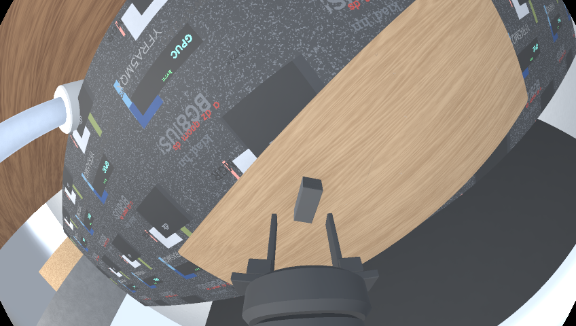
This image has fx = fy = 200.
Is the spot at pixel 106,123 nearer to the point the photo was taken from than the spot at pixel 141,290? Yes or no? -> Yes.
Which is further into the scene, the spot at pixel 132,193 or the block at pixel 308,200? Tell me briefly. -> The spot at pixel 132,193, I'd say.
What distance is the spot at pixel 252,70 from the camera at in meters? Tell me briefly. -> Roughly 0.176m from the viewpoint.
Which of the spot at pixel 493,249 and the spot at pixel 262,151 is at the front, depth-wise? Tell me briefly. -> The spot at pixel 262,151, by the look of it.
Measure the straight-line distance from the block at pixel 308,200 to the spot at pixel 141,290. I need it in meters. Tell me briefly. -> Close to 0.733m.
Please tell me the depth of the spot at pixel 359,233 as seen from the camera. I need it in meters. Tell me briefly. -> 0.260m.
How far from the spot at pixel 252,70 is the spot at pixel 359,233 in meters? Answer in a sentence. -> The distance is about 0.248m.
